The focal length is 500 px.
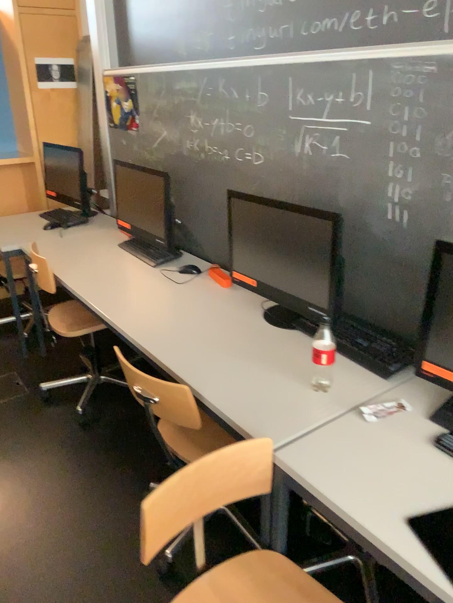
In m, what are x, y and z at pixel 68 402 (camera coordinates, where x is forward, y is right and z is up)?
(2.67, -0.84, -0.58)

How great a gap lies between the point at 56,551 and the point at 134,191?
173cm

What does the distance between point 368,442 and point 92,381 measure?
6.21 feet

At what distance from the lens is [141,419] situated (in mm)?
2523

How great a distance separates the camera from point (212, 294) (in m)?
2.16

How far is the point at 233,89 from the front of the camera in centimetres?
214

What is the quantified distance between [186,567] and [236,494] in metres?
0.69

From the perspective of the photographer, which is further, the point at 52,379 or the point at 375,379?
the point at 52,379

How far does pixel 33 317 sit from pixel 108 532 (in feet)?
6.04

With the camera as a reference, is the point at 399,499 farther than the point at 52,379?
No

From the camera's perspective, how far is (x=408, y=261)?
1.62m

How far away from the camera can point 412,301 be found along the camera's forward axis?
5.40 feet

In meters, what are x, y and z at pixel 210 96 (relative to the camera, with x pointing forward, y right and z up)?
(2.29, -0.07, 0.91)

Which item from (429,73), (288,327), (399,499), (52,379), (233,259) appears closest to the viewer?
(399,499)

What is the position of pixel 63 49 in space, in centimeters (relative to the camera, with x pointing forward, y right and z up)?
(372, -120, 182)

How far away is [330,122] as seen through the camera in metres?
1.75

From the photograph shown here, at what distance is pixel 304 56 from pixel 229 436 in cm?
134

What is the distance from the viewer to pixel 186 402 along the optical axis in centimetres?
153

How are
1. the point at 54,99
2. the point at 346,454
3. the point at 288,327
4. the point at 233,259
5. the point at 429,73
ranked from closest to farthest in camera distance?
1. the point at 346,454
2. the point at 429,73
3. the point at 288,327
4. the point at 233,259
5. the point at 54,99

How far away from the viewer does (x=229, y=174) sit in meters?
2.32

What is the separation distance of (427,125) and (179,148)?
4.73 feet

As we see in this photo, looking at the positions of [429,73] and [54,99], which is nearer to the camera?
[429,73]

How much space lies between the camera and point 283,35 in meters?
2.00
